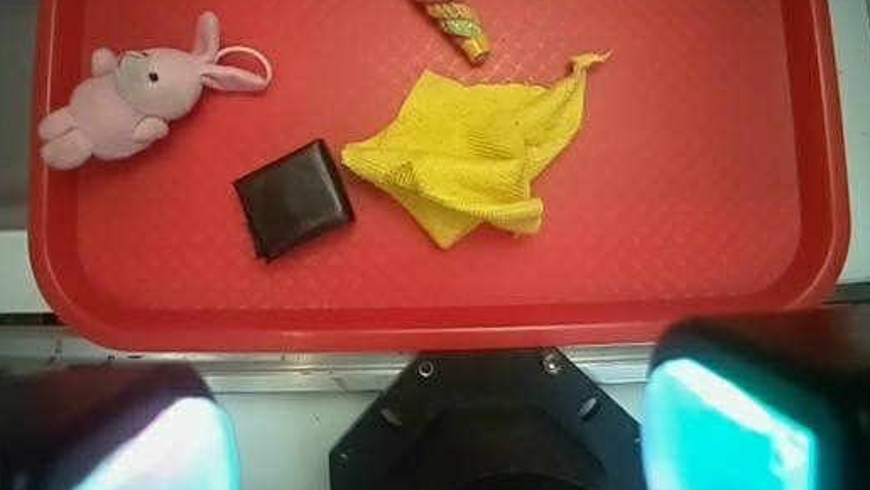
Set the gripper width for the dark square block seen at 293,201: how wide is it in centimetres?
4.7
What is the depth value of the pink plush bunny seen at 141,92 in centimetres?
24.7
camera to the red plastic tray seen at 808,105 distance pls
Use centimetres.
27.9
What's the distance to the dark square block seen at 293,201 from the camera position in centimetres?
25.5
